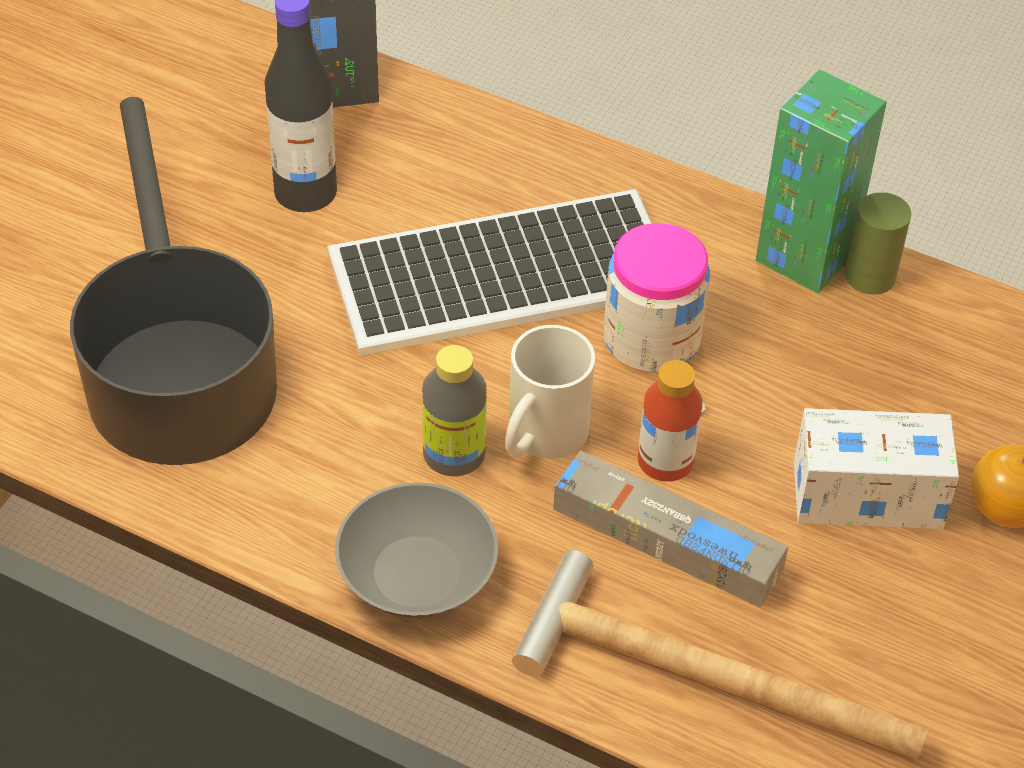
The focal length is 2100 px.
Input: Camera-to-keyboard at (482, 271) range?
Output: About 192cm.
Input: what is distance of the cylinder at (877, 243) to the camera
Output: About 189cm.
Input: Work out how far the bottle at (300, 114) is from the camera's viewpoint.
Output: About 189cm.
Input: how about the jar at (656, 296), is it farther than 83cm from the camera
Output: Yep.
Input: Say which is more distant from the camera: the point at (385, 15) or the point at (41, 194).
Output: The point at (385, 15).
Input: From the camera, how far is the point at (437, 560)?
Output: About 173cm.
Input: How far is the point at (64, 601) from where the picture was taken?
Output: About 146cm.
Input: So how far away from us is the point at (158, 568) in this picture?
Output: About 264cm.
